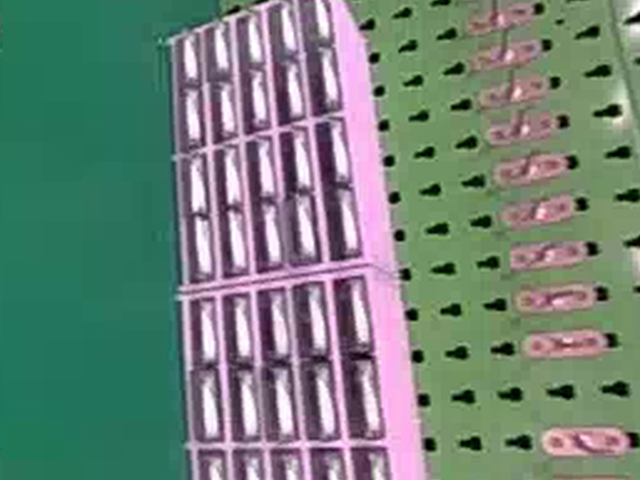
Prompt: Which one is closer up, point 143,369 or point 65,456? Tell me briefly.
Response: That's point 65,456.

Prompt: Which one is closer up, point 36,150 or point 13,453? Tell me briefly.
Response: That's point 13,453.

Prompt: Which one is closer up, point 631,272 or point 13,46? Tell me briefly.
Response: That's point 13,46.

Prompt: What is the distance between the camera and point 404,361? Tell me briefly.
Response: 62.5 cm.

